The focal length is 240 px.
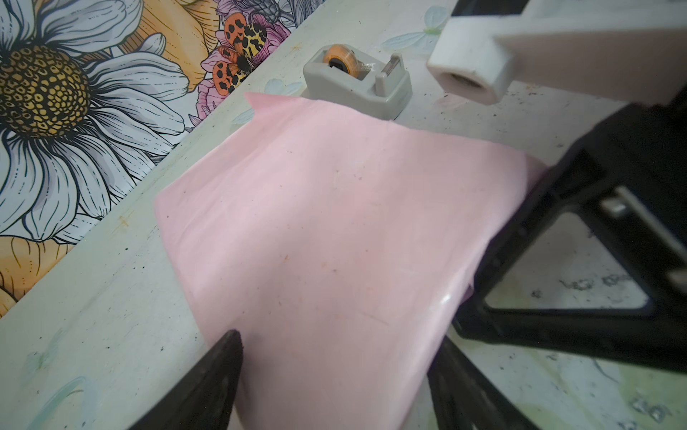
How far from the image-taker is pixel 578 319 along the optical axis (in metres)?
0.079

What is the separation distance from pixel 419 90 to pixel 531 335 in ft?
0.809

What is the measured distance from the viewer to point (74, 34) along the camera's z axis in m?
0.301

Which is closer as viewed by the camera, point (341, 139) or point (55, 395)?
point (341, 139)

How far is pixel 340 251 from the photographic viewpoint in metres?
0.109

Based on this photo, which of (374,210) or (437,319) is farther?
(374,210)

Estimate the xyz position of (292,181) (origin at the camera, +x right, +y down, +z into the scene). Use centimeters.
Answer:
(-2.7, -1.5, 15.4)

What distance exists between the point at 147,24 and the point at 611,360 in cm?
53.4

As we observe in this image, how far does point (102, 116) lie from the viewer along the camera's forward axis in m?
0.342

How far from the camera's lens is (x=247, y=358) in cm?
9.5

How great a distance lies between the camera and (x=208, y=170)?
0.640ft

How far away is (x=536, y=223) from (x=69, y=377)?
0.366 metres

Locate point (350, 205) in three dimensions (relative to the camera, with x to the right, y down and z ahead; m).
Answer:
(0.008, -0.001, 0.125)

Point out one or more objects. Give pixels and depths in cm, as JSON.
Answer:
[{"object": "paper", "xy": [335, 223], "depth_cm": 12.0}]

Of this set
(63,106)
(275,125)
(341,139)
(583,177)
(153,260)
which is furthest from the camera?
(63,106)

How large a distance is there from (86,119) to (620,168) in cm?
50.6

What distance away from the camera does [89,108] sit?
33.0 centimetres

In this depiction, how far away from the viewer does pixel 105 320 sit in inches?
9.47
